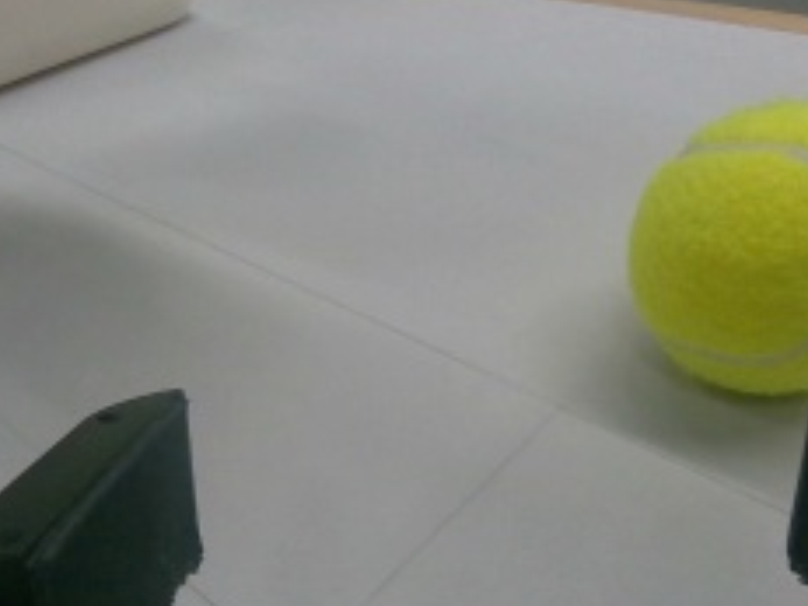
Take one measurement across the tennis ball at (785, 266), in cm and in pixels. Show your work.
Real size ≈ 6.2 cm
Edges: (785, 103), (785, 390)
Size in pixels = 390 - 103 = 287 px
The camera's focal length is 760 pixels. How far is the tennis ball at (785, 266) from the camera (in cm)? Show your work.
Distance from the camera = focal length * real size / size in pixels = 760 * 6.2 / 287 = 16.4 cm
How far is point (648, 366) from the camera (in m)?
0.204
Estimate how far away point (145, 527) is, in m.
0.083
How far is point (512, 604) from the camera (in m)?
0.154
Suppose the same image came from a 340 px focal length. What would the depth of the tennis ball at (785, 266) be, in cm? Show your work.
Distance from the camera = focal length * real size / size in pixels = 340 * 6.2 / 287 = 7.3 cm
